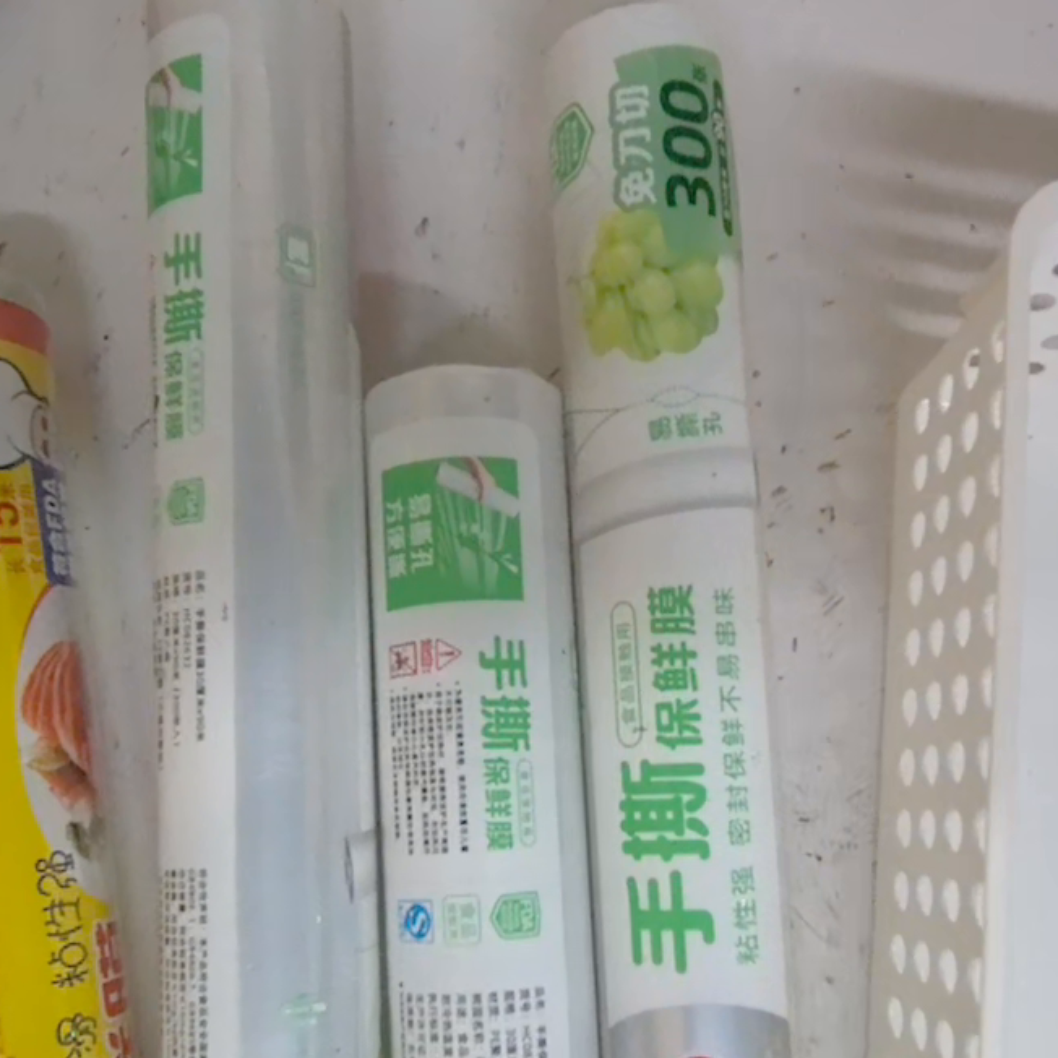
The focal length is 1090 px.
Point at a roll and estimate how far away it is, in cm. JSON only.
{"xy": [271, 1005], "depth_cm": 22.6}
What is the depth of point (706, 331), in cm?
25.4
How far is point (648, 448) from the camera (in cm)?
25.1
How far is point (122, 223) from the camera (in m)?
0.284
